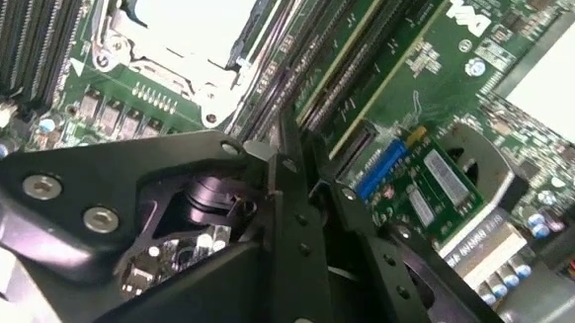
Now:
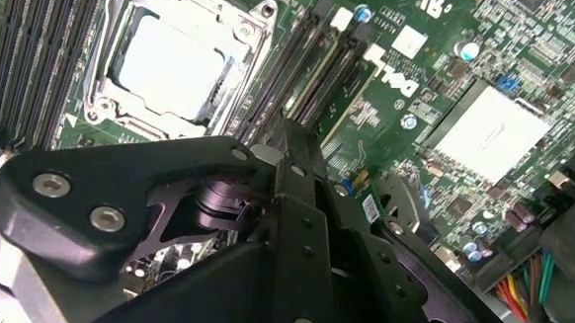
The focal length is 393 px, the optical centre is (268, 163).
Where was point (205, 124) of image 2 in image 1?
[236, 70]
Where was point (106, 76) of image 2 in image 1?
[119, 9]
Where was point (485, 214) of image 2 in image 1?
[554, 182]
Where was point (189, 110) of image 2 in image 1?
[218, 51]
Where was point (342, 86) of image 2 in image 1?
[403, 18]
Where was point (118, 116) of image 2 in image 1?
[132, 59]
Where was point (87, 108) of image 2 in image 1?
[96, 50]
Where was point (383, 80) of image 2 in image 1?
[449, 15]
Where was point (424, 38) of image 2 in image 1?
out of view
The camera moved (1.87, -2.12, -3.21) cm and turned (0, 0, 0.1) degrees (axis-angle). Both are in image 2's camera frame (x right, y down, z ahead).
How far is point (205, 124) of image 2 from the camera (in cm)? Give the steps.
Same point in image 1: (236, 70)
Lens distortion: small
Without the rotation = (236, 70) rotated by (0, 0, -0.1) degrees = (236, 70)
Parallax in y = 70 - 124 = -54 px
Pixels from centre = 70 - 163 = -93 px
Depth = (focal length × move down - pixels from centre × move ahead) / parallax = (393 × (-2.12) - (-93) × (-3.21)) / (-54) = (-833.16 - 298.53) / (-54) = -1131.69 / (-54) = 21.0 cm
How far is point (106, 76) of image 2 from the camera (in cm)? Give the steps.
Same point in image 1: (119, 9)
Lens distortion: small
Without the rotation = (119, 9) rotated by (0, 0, -0.1) degrees = (119, 9)
Parallax in y = 9 - 76 = -67 px
Pixels from centre = 9 - 163 = -154 px
Depth = (focal length × move down - pixels from centre × move ahead) / parallax = (393 × (-2.12) - (-154) × (-3.21)) / (-67) = (-833.16 - 494.34) / (-67) = -1327.5 / (-67) = 19.8 cm
